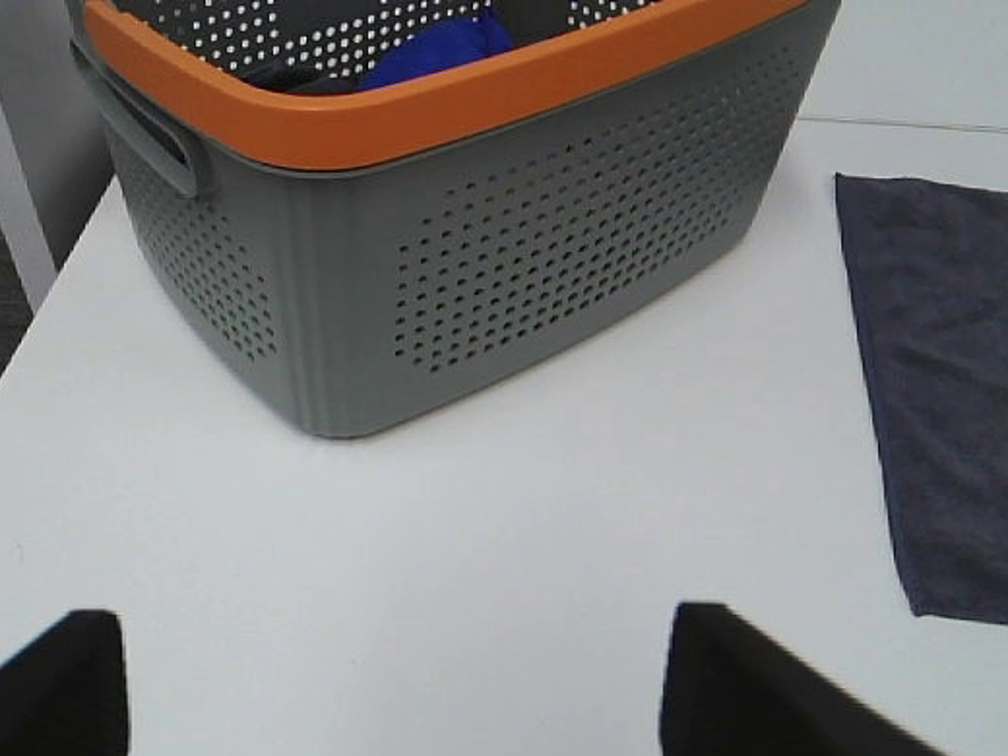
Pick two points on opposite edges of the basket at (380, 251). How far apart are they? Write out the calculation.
True span ≈ 35.0 cm
Edge pixels: (132, 218), (751, 218)
Span in the image = 751 - 132 = 619 px
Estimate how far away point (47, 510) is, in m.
0.453
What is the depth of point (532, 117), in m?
0.371
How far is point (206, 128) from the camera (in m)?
0.351
